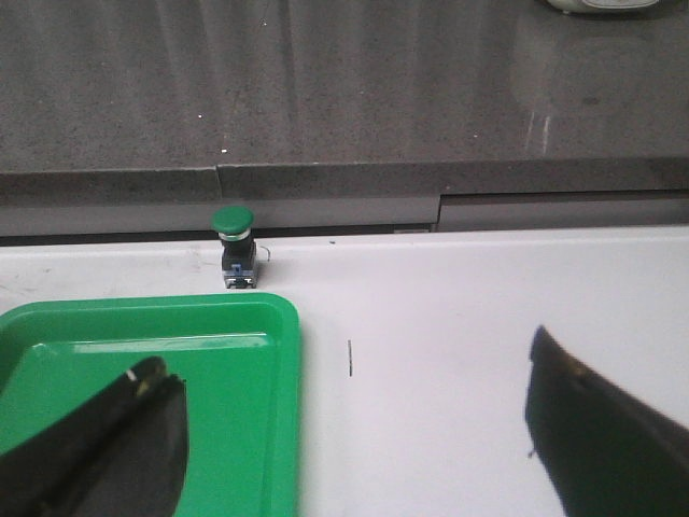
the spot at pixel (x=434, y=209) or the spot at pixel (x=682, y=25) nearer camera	spot at pixel (x=434, y=209)
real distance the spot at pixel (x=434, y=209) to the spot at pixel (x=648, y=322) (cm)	22.5
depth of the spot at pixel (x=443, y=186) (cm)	53.4
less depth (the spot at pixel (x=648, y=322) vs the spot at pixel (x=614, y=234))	spot at pixel (x=648, y=322)
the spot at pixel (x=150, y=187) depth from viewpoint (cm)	52.4
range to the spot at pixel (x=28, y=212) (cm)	55.5
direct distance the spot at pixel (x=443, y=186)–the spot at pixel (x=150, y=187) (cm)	29.1
